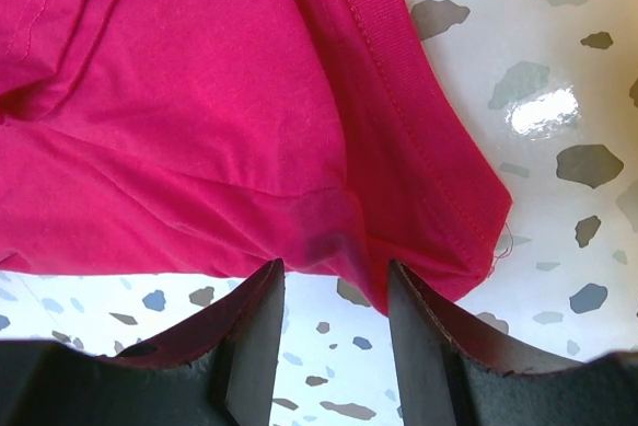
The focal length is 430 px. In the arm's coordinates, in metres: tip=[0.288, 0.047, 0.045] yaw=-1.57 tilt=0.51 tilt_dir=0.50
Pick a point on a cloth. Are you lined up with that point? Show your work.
Cloth: at (213, 113)
Going straight down, the gripper lands at: (347, 246)
Error right in the image ~ -0.056 m
Error up in the image ~ 0.046 m
Image right, in the arm's axes = (cos(yaw), sin(yaw)) = (cos(-1.57), sin(-1.57)) = (0.001, -1.000)
Image up, in the arm's axes = (-sin(yaw), cos(yaw)) = (1.000, 0.001)
Move = error right * image right + error up * image up = -0.056 * (0.001, -1.000) + 0.046 * (1.000, 0.001) = (0.046, 0.056) m
New position = tip + move = (0.288, 0.047) + (0.046, 0.056) = (0.334, 0.103) m
Length of the move = sqrt(0.046**2 + 0.056**2) = 0.072 m
Lined up (within 0.02 m)? 0.072 >= 0.02, so no
